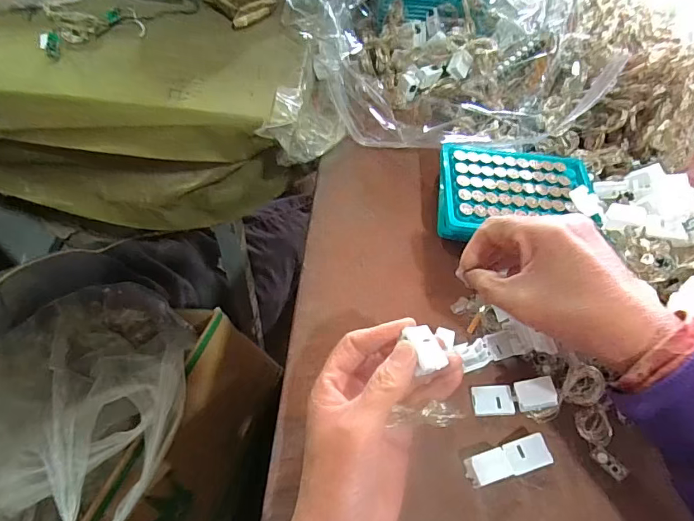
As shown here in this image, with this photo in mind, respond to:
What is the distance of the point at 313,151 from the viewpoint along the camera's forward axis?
43.8 cm

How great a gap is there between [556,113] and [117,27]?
45.8 cm

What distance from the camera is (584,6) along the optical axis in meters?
0.46

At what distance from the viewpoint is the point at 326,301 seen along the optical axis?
0.35 m

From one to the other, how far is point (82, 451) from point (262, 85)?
399 mm

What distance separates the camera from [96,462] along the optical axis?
1.464ft

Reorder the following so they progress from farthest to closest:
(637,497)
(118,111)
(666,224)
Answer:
(118,111) > (666,224) > (637,497)

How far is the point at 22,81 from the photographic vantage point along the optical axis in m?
0.41

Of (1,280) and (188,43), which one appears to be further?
(1,280)

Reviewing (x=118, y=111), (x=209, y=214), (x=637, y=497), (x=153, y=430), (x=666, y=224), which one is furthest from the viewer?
(x=209, y=214)

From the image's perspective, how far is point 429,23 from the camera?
51.0 cm

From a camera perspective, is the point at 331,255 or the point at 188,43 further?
the point at 188,43

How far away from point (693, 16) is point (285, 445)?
697 mm

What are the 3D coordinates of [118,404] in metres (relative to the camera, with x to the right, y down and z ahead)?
(-0.260, 0.164, 0.513)

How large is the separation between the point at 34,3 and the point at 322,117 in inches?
13.40

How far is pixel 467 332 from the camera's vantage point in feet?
1.14

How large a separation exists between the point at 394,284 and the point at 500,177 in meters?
0.14

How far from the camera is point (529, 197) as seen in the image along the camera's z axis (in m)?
0.39

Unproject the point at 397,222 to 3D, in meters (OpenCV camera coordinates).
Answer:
(0.045, -0.034, 0.404)

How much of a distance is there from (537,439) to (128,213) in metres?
0.50

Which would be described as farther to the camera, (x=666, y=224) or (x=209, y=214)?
(x=209, y=214)

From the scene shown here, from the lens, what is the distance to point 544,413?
12.09 inches

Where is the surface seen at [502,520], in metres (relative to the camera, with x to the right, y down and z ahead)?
(0.094, 0.158, 0.274)
